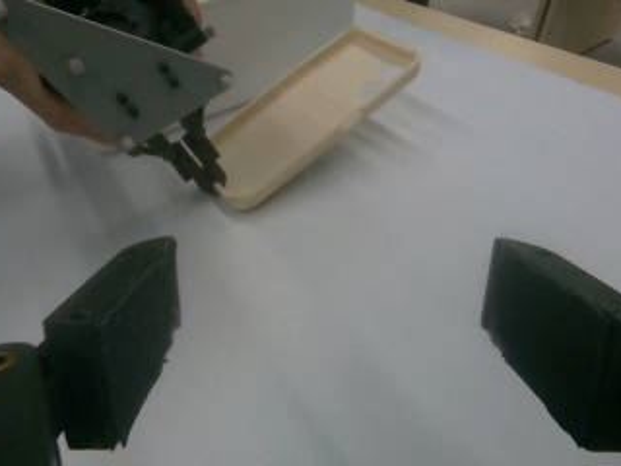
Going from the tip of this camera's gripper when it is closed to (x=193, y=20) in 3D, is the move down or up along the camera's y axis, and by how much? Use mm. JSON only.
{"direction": "up", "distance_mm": 107}

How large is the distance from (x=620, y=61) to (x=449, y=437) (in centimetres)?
221.3

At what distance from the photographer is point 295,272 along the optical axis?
24.7 centimetres

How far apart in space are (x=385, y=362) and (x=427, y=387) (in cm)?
2.2

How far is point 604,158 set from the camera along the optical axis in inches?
11.97

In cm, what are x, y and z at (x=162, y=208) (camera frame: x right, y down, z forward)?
(-10.4, -1.7, 29.2)

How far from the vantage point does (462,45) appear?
44.4cm

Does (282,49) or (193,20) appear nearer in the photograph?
(193,20)

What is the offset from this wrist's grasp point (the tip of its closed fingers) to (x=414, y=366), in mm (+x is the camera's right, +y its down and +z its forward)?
(45, 57, 91)

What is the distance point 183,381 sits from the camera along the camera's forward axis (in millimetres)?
204

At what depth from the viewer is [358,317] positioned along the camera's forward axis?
224mm

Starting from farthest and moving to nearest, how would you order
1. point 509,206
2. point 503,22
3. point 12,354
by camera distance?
point 503,22, point 509,206, point 12,354

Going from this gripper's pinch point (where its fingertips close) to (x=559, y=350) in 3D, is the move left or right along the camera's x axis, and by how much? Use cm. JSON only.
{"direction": "right", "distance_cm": 4.1}

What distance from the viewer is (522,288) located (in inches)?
3.42

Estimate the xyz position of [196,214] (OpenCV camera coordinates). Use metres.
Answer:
(-0.078, -0.013, 0.286)

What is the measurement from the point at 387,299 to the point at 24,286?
0.712ft

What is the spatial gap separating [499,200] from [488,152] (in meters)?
0.053

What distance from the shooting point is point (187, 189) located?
305 mm

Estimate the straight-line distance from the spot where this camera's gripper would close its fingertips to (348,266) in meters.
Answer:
0.137

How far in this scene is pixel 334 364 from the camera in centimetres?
20.7

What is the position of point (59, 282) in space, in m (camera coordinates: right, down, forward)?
(-0.153, 0.030, 0.251)

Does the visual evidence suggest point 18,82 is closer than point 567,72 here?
Yes

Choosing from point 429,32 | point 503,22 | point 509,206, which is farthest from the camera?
point 503,22

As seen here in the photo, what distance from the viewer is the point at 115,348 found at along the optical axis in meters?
0.066

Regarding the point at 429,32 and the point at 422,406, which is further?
the point at 429,32

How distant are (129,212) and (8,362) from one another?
24.8cm

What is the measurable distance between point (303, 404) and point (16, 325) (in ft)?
0.555
